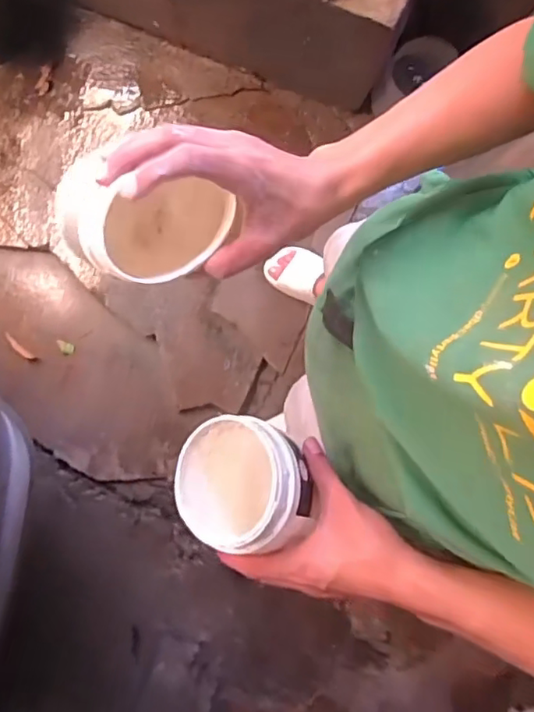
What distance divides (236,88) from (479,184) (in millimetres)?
1059

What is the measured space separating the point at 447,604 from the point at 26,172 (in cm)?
132.9

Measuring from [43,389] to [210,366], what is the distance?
16.17 inches

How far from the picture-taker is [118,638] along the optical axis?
144.4 centimetres

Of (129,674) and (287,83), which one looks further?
(129,674)

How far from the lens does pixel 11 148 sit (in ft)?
4.415

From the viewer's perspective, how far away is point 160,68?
131.7 cm

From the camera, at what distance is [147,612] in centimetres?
146.1

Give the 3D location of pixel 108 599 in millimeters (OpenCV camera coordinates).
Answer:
(-364, 497, 1453)

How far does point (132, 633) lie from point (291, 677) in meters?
0.356

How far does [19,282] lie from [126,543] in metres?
0.666

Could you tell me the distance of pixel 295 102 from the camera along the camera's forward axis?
129.7cm

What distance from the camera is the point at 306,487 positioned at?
519mm

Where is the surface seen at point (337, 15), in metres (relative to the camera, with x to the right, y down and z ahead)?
(0.133, -0.647, 0.933)

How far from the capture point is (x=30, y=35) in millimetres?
1281

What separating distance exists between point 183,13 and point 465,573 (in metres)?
1.152

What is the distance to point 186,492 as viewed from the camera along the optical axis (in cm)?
50.3

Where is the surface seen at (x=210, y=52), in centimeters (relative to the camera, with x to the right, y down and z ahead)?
(-14.3, -77.1, 125.9)

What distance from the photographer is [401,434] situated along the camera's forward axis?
0.428 m
